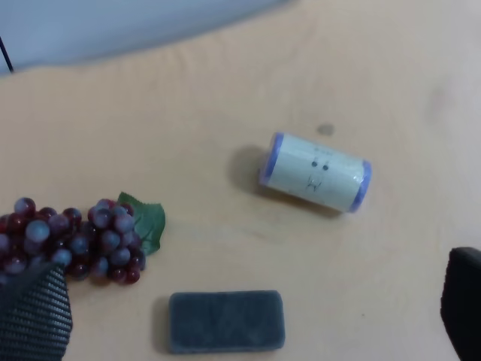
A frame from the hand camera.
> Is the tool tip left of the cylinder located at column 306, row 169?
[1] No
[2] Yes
2
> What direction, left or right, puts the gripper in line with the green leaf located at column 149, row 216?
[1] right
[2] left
2
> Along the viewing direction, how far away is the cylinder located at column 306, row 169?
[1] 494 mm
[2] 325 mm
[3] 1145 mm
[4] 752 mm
1
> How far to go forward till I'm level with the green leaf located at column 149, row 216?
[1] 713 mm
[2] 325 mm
2
